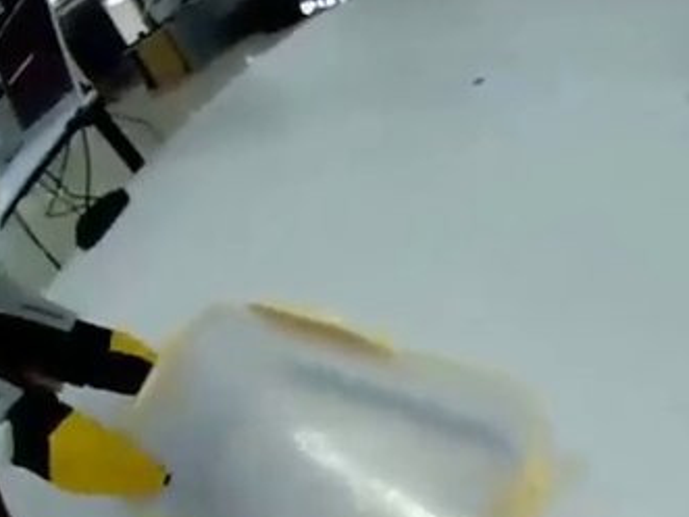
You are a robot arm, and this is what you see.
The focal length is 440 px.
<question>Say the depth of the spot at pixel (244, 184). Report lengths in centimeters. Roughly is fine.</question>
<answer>I'd estimate 44 cm.</answer>
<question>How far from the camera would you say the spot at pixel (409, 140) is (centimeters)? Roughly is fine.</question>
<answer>37 cm from the camera.</answer>
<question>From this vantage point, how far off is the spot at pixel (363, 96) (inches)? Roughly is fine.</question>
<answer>I'd say 18 in.</answer>
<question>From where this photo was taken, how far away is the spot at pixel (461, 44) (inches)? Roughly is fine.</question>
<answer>Estimated at 19 in.</answer>
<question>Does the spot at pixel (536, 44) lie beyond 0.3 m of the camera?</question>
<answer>yep</answer>
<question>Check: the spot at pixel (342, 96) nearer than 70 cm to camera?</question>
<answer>yep</answer>
